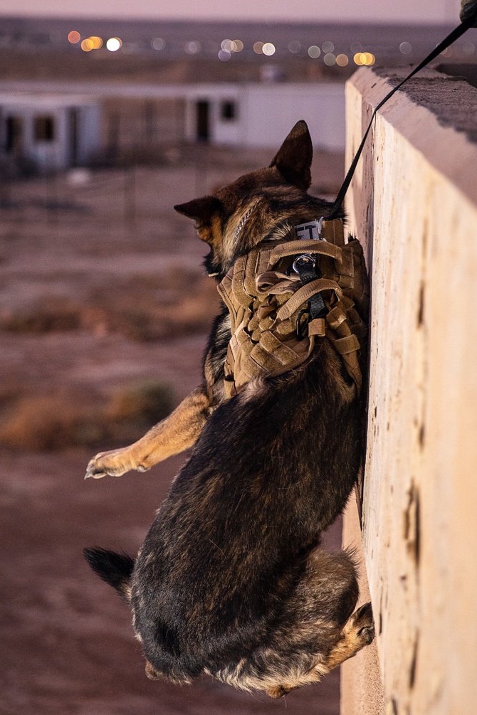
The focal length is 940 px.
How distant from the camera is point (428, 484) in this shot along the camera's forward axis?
161cm

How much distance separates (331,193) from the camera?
4.13 meters

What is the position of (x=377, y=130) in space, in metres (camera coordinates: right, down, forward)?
(0.41, -0.66, 2.70)

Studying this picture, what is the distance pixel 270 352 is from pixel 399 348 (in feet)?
3.34

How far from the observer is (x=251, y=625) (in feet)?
9.51

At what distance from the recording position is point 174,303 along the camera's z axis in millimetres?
24175

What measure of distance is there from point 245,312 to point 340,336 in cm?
33

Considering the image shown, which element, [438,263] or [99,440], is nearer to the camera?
[438,263]

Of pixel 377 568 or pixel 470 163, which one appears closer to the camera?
pixel 470 163

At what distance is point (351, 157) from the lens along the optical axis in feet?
14.5

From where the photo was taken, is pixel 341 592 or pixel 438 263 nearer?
pixel 438 263

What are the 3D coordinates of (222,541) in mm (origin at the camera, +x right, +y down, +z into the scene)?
(-47, 544, 2838)

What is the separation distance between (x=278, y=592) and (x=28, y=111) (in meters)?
45.2

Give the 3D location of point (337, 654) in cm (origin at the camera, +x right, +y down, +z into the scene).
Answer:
(32, 95, 310)

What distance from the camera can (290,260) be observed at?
312 centimetres

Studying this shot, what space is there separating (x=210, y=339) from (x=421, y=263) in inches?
84.8

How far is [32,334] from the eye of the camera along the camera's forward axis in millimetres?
22311

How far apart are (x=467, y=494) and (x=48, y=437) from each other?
51.1ft

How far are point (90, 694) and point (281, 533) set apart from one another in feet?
27.3

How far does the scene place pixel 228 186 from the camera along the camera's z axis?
3922 millimetres

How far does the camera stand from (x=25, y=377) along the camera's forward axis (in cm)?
1932

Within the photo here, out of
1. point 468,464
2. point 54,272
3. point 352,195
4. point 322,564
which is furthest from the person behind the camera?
point 54,272

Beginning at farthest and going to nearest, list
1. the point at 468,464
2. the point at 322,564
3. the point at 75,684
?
the point at 75,684 → the point at 322,564 → the point at 468,464
